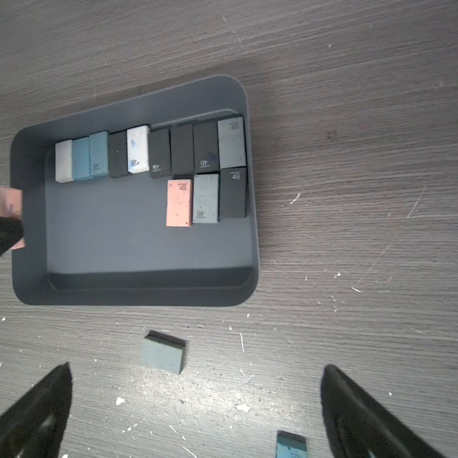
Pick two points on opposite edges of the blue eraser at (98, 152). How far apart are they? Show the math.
Actual span ≈ 4.8 cm
Opposite edges: (98, 132), (98, 176)
Span in the image = 176 - 132 = 44 px
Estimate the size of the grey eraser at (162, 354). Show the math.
Actual span ≈ 4.5 cm
Opposite edges: (142, 348), (182, 360)
Span in the image = √((182 - 142)² + (360 - 348)²) = 42 px
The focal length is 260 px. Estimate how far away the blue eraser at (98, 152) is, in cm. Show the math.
Depth = focal length · actual span / span in the image = 260 · 4.8 / 44 = 28.4 cm
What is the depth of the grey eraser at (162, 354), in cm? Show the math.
Depth = focal length · actual span / span in the image = 260 · 4.5 / 42 = 27.9 cm
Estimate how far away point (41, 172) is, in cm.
32.4
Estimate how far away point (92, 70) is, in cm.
32.1
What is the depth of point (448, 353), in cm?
19.8
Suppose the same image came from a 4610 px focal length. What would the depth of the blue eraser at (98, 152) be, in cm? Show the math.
Depth = focal length · actual span / span in the image = 4610 · 4.8 / 44 = 502.9 cm
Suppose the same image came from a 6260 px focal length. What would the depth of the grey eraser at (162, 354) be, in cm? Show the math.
Depth = focal length · actual span / span in the image = 6260 · 4.5 / 42 = 670.7 cm
